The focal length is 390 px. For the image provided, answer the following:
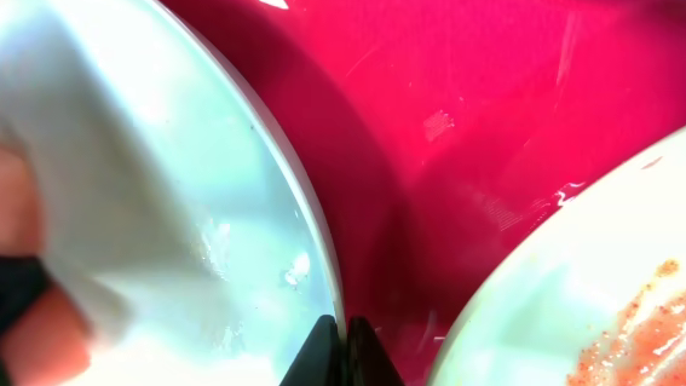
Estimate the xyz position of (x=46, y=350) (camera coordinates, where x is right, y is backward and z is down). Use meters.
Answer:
(-0.098, -0.128, 0.052)

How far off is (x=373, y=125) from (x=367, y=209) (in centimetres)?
2.0

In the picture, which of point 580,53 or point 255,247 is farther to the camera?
point 255,247

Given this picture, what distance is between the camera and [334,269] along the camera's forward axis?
0.326 ft

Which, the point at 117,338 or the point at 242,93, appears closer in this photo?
the point at 242,93

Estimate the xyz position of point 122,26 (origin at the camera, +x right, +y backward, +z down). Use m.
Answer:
(-0.056, -0.099, -0.043)

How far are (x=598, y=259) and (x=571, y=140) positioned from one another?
0.03 meters

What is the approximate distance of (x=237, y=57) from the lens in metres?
0.09

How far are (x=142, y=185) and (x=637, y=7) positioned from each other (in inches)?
4.86

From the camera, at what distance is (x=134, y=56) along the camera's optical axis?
3.96 inches

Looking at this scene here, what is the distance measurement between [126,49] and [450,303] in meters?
0.10

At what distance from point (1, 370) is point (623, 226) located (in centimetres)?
17.0

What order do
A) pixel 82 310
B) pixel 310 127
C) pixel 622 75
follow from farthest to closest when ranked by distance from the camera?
pixel 82 310, pixel 310 127, pixel 622 75

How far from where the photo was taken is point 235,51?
0.09m

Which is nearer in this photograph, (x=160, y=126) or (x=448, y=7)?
(x=448, y=7)

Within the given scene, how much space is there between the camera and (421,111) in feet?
0.27

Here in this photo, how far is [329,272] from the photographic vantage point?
9.9 centimetres

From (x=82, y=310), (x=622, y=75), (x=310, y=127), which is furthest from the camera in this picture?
(x=82, y=310)

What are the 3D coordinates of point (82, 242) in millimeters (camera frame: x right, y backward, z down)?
(-87, -130, 17)

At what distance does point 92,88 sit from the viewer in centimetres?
10.9

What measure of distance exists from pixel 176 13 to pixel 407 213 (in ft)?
0.24

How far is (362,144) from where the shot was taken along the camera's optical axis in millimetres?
89

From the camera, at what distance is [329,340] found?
78mm
